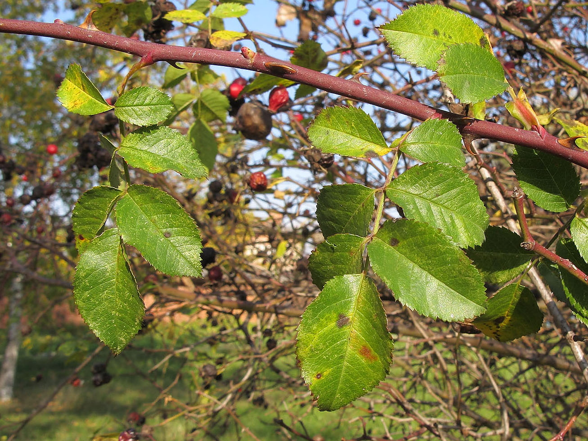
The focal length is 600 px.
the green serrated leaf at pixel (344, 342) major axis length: 3.4 centimetres.
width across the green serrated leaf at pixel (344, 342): 2.4 centimetres.
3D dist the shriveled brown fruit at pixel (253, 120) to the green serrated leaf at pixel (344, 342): 14.5 centimetres.
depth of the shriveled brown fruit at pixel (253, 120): 27.1 centimetres.
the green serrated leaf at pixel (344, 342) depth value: 15.1 centimetres.
